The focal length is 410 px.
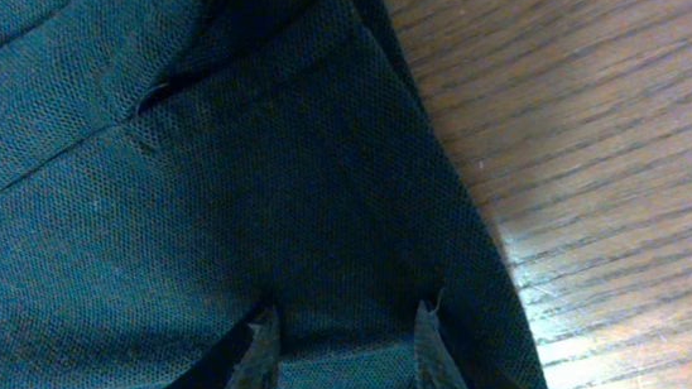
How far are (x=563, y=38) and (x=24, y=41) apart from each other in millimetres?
107

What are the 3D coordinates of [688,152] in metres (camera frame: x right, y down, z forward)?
(0.066, -0.008, 0.078)

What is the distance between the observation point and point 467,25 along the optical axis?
7.4 cm

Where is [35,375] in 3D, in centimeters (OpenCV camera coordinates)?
(-8.0, 4.7, 10.7)

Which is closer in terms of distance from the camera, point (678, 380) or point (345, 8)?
point (345, 8)

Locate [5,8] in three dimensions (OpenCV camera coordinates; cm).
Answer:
(-7.0, -3.8, 8.3)

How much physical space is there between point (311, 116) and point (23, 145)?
0.065 m

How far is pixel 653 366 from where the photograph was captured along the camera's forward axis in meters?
0.095

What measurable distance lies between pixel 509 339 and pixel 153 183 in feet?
0.279

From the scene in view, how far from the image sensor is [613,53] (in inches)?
2.88

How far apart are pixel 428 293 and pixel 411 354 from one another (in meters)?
0.016

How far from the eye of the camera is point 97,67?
0.083 m

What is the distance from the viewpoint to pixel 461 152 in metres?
0.083

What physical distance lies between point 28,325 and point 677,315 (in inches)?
6.09

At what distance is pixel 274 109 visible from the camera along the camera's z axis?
3.25 inches

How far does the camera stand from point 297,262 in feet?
0.303

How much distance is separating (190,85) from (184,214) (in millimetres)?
28

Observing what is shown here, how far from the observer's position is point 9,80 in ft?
0.283

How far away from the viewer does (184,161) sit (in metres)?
0.087
